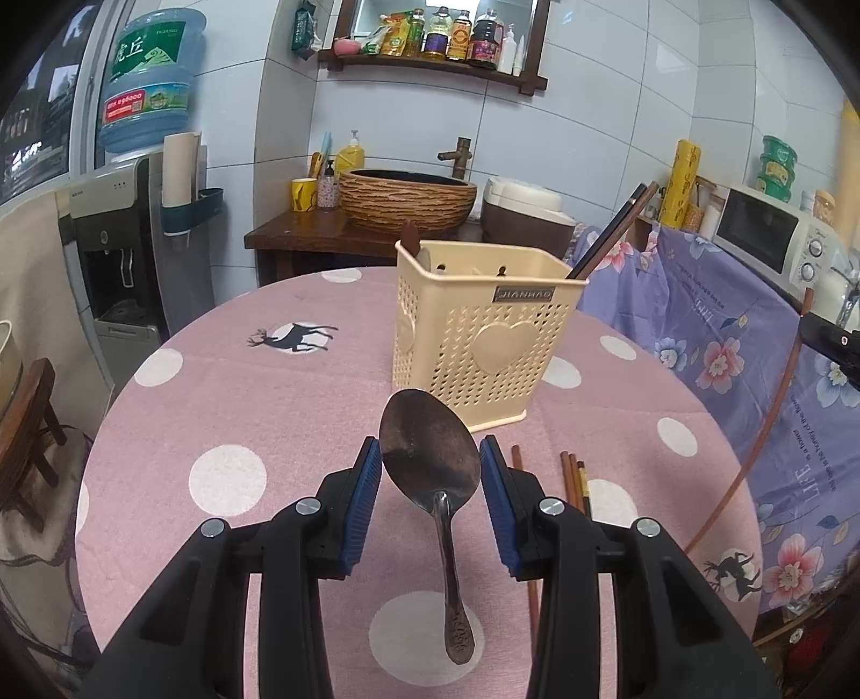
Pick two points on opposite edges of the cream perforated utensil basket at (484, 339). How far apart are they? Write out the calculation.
True size ≈ 16.4 cm
Opposite edges: (481, 429), (491, 245)
Apparent size = √((491 − 481)² + (429 − 245)²) = 184 px
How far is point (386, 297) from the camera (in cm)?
48.4
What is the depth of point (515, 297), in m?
0.211
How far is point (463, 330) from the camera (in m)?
0.213
